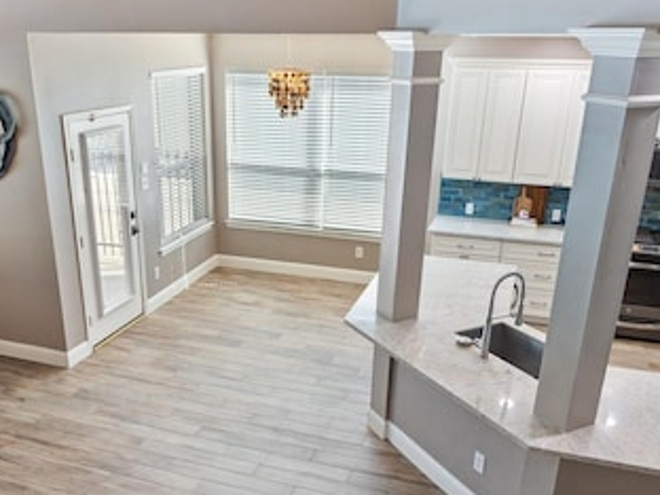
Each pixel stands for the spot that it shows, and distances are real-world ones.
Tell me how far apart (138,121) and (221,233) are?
2.05 m

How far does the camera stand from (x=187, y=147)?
694 centimetres

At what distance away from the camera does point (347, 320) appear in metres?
4.13

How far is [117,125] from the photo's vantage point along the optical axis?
5593 millimetres

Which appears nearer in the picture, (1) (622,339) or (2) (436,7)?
(2) (436,7)

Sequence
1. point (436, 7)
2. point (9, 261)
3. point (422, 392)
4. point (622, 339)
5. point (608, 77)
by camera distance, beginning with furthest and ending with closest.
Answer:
point (622, 339), point (9, 261), point (422, 392), point (436, 7), point (608, 77)

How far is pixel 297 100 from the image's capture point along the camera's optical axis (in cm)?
596

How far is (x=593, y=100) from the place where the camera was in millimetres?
2854

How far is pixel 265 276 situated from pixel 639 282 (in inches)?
148

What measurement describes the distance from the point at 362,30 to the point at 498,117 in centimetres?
295

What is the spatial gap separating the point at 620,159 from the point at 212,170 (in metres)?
5.33

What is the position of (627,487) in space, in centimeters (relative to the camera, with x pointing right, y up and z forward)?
(139, -114, 307)

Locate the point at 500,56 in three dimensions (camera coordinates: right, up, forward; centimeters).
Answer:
(149, 168, 623)

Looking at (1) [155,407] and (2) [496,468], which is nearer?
(2) [496,468]

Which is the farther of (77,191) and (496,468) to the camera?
(77,191)

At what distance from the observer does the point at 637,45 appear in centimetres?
266

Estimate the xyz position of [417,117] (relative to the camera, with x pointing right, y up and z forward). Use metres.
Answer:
(0.47, 0.71, 3.80)

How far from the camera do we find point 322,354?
555 centimetres

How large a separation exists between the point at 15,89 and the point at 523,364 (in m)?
3.89

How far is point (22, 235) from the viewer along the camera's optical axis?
4.88 m

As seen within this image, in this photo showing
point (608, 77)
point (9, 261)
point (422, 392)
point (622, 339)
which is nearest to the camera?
point (608, 77)

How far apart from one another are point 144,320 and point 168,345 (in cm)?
66

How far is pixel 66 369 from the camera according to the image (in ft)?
16.6
